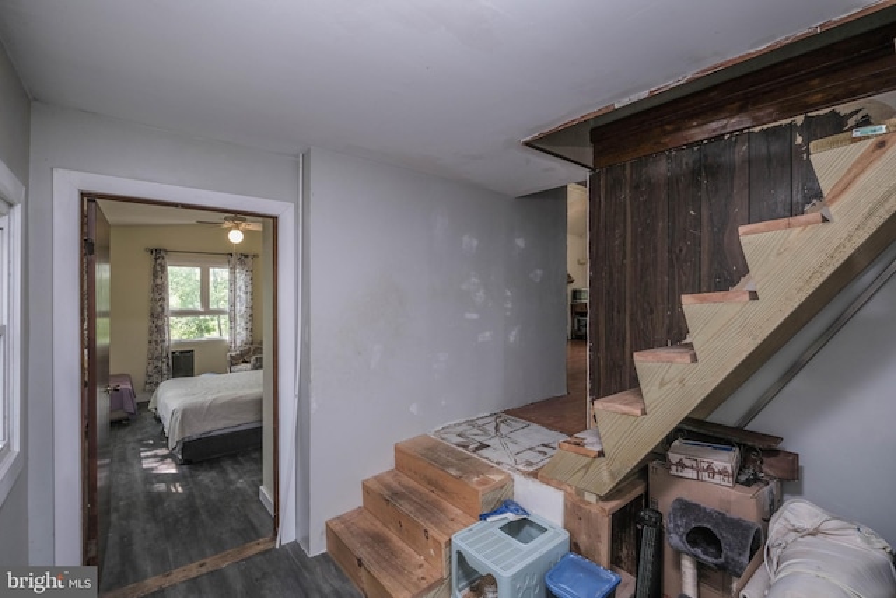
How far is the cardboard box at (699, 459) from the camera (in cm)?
180.4
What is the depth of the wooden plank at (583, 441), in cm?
194.2
